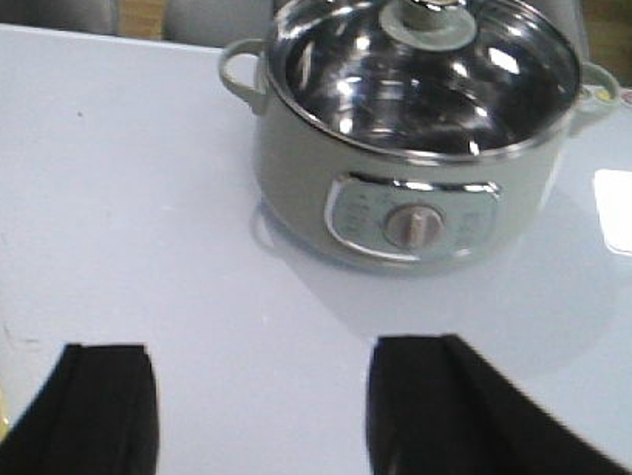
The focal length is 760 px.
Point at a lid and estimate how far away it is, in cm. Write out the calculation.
Location: (484, 59)
Edges: (266, 50), (578, 80)
Size in the image = √((578 − 266)² + (80 − 50)²) = 313 px
Physical size ≈ 23.5 cm
Depth = focal length × physical size / size in the image = 760 × 23.5 / 313 = 57.1 cm
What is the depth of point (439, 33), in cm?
55.9
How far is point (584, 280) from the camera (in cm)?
62.3
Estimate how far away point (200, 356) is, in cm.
56.2
